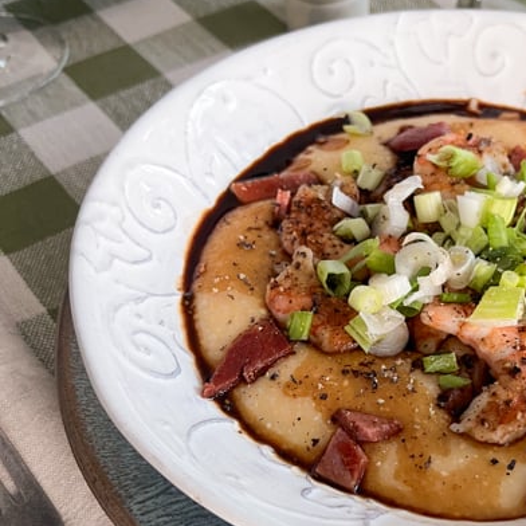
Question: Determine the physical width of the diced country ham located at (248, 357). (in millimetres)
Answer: 15 millimetres.

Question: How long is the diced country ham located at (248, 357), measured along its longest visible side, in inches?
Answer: 1.3 inches.

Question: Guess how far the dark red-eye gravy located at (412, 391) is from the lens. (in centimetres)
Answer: 42.9 centimetres.

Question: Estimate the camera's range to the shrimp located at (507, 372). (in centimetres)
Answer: 42.1 centimetres.

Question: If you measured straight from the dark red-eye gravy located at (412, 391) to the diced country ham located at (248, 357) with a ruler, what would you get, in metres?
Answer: 0.053 metres.

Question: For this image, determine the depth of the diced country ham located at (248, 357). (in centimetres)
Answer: 43.1 centimetres.

